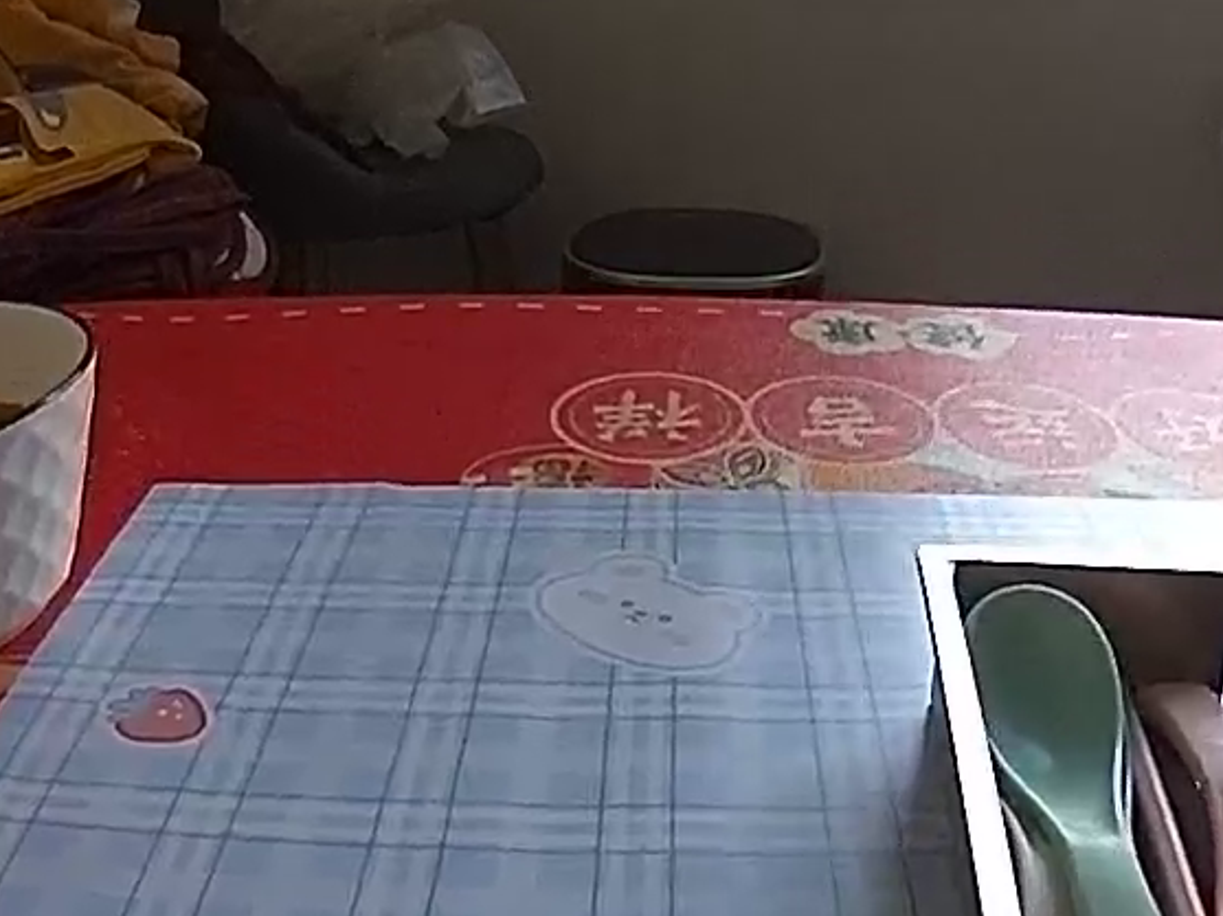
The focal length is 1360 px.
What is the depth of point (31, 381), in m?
0.386
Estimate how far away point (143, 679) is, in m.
0.341
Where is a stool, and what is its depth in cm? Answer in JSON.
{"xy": [635, 251], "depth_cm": 117.4}
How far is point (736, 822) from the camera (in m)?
0.301
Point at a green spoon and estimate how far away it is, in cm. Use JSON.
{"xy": [1037, 657], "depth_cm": 30.4}
